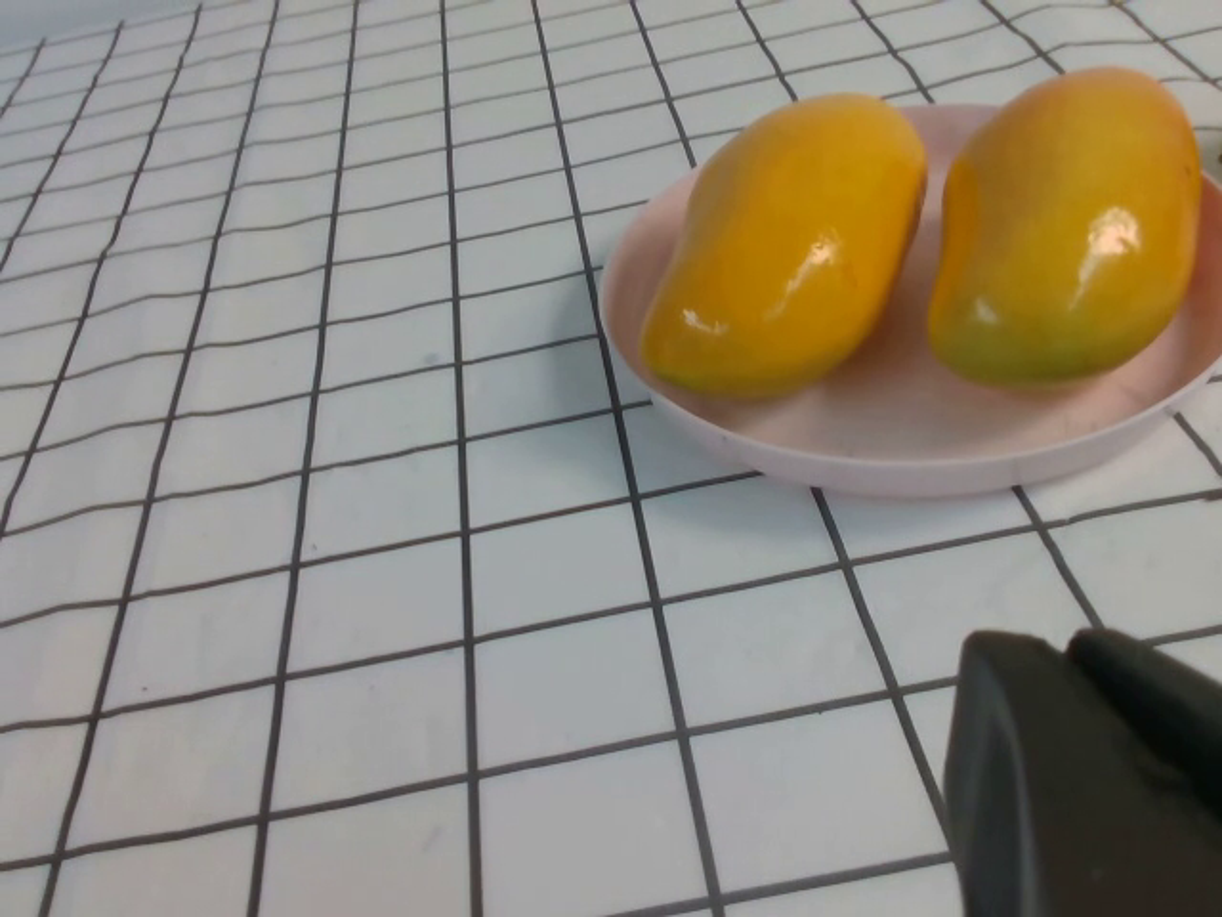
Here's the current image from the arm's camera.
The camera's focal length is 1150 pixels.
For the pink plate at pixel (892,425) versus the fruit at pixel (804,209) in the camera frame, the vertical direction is down.
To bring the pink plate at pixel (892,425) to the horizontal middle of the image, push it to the left.
